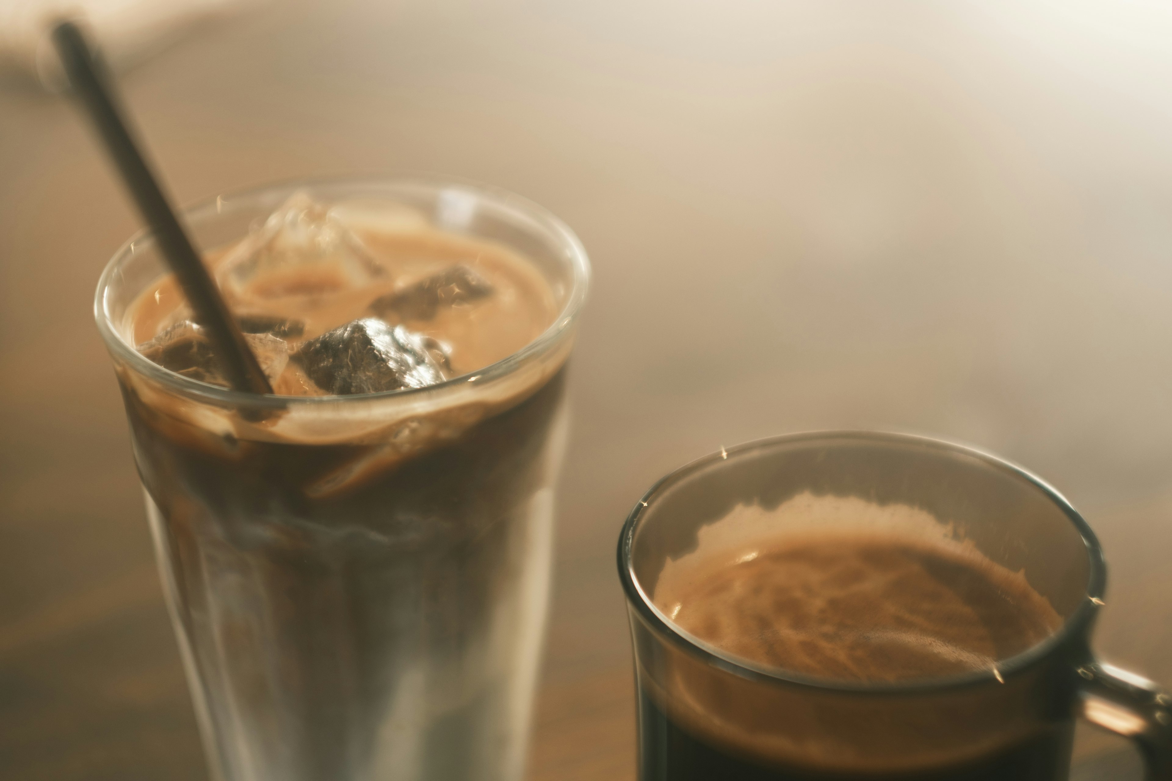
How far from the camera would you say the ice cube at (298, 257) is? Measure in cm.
The depth is 32.6 cm.
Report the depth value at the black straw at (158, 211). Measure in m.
0.269 m, roughly.
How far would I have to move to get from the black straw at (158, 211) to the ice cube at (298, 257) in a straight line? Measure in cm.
Around 5.8 cm.
